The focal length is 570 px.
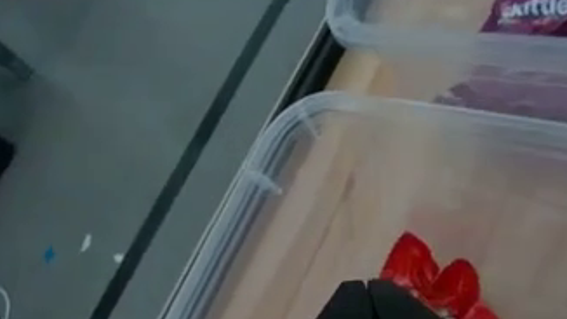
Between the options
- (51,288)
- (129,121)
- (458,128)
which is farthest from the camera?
(129,121)

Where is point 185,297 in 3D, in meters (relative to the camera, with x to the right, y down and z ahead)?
(-0.072, 0.102, 0.413)

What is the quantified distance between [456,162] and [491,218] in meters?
0.05

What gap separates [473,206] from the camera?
0.35 meters

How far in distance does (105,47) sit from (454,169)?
2191 mm

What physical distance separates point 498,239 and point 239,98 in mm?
1528

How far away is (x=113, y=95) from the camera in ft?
7.09

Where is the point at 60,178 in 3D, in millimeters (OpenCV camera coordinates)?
(-804, 72, 2064)

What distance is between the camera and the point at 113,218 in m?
1.82

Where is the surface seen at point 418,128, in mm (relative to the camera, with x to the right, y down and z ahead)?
(97, -22, 403)

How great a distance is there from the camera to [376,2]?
1.612 ft

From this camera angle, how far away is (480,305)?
0.31 metres

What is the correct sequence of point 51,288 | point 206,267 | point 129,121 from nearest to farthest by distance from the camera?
point 206,267, point 51,288, point 129,121

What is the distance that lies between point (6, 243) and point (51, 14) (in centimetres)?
118.4

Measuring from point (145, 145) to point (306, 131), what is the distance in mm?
1550

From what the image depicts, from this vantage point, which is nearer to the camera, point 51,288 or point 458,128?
point 458,128

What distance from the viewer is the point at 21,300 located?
183.5 centimetres

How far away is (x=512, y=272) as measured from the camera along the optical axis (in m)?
0.32

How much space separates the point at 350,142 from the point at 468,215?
0.11 m

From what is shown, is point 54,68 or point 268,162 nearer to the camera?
point 268,162

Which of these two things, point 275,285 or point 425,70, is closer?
point 275,285

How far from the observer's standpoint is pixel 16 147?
2.31 m

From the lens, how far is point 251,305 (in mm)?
395
